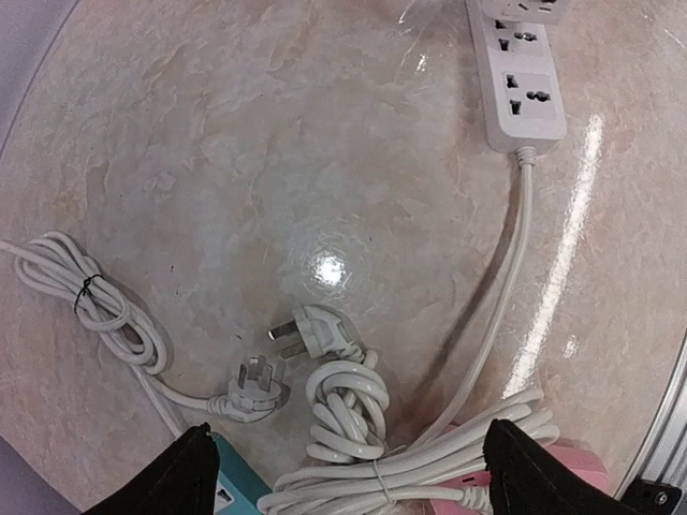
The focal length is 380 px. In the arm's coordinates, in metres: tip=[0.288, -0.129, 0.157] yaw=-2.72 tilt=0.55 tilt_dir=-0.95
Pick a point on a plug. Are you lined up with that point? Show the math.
Plug: at (327, 333)
Spot straight below the gripper: (375, 356)
Offset right in the image ~ -0.028 m
Offset up in the image ~ 0.017 m
Image right, in the arm's axes = (cos(yaw), sin(yaw)) = (cos(-2.72), sin(-2.72)) = (-0.912, -0.409)
Image up, in the arm's axes = (-sin(yaw), cos(yaw)) = (0.409, -0.912)
Move = offset right * image right + offset up * image up = -0.028 * (-0.912, -0.409) + 0.017 * (0.409, -0.912) = (0.032, -0.004) m
Goal = tip + move = (0.288, -0.129) + (0.032, -0.004) = (0.320, -0.133) m
Length of the move = sqrt(0.032**2 + (-0.004)**2) = 0.032 m
Lined up (within 0.02 m)? 0.032 >= 0.02, so no
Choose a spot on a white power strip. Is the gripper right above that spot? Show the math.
White power strip: at (521, 91)
Spot straight below the gripper: (375, 356)
Offset right in the image ~ 0.103 m
Offset up in the image ~ 0.166 m
Image right, in the arm's axes = (cos(yaw), sin(yaw)) = (cos(-2.72), sin(-2.72)) = (-0.912, -0.409)
Image up, in the arm's axes = (-sin(yaw), cos(yaw)) = (0.409, -0.912)
Move = offset right * image right + offset up * image up = 0.103 * (-0.912, -0.409) + 0.166 * (0.409, -0.912) = (-0.026, -0.194) m
Goal = tip + move = (0.288, -0.129) + (-0.026, -0.194) = (0.262, -0.323) m
Length of the move = sqrt((-0.026)**2 + (-0.194)**2) = 0.196 m
Lined up (within 0.02 m)? 0.196 >= 0.02, so no
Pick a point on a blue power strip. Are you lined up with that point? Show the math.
Blue power strip: at (242, 487)
Spot straight below the gripper: (375, 356)
Offset right in the image ~ -0.091 m
Offset up in the image ~ -0.095 m
Image right, in the arm's axes = (cos(yaw), sin(yaw)) = (cos(-2.72), sin(-2.72)) = (-0.912, -0.409)
Image up, in the arm's axes = (-sin(yaw), cos(yaw)) = (0.409, -0.912)
Move = offset right * image right + offset up * image up = -0.091 * (-0.912, -0.409) + (-0.095) * (0.409, -0.912) = (0.044, 0.124) m
Goal = tip + move = (0.288, -0.129) + (0.044, 0.124) = (0.332, -0.005) m
Length of the move = sqrt(0.044**2 + 0.124**2) = 0.132 m
Lined up (within 0.02 m)? 0.132 >= 0.02, so no
